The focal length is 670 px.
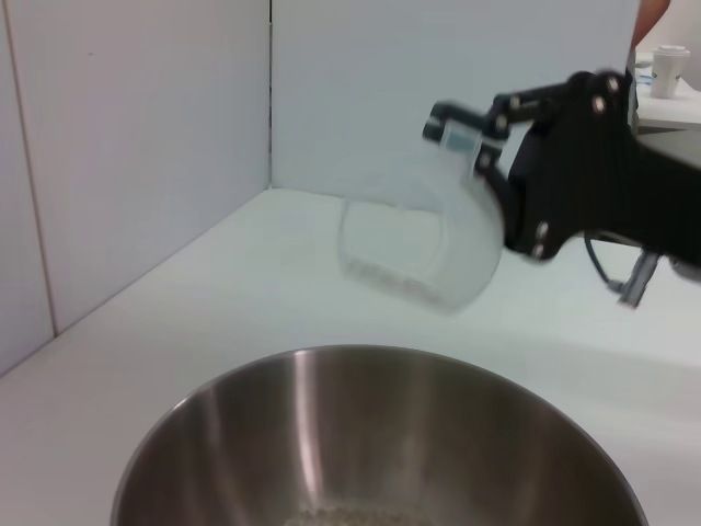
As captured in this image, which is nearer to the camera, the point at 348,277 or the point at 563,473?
the point at 563,473

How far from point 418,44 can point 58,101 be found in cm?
41.1

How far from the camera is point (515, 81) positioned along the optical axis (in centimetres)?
72.9

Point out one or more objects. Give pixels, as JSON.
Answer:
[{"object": "grain cup", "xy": [422, 251]}]

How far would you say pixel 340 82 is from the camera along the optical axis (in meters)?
0.79

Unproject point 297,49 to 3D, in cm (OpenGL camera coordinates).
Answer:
(-5.4, 25.4, -78.9)

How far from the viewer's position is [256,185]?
32.82 inches

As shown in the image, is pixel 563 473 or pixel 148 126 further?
pixel 148 126

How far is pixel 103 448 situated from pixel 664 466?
1.176 ft

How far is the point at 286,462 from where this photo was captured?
14.82 inches

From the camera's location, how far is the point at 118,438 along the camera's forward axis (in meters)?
0.43

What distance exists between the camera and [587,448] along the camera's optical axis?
1.067 feet

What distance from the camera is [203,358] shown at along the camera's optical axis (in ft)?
1.70

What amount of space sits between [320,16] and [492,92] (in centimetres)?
21.3

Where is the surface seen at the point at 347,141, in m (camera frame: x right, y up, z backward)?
(0.006, 0.152, -0.816)

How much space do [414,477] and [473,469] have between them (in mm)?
35

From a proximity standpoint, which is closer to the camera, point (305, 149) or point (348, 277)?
point (348, 277)

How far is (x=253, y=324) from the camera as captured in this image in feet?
1.85
